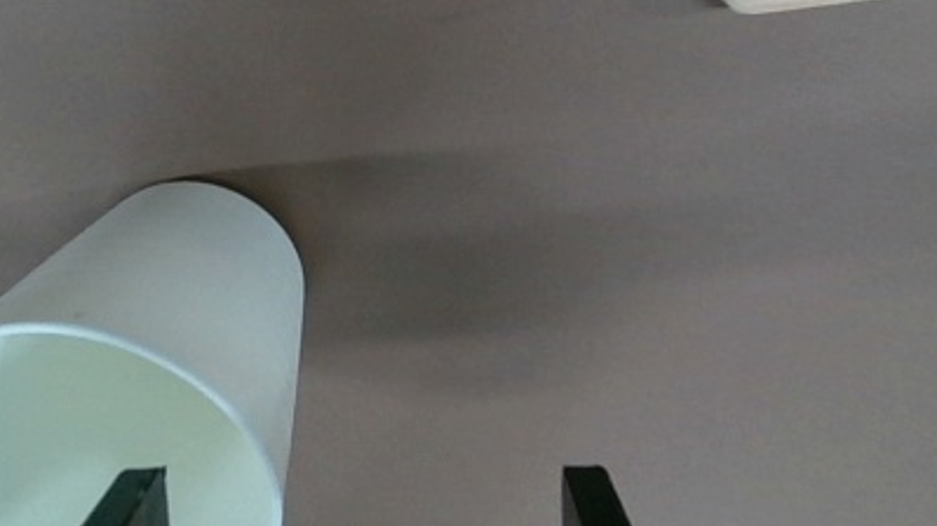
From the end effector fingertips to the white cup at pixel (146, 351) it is 5 cm.
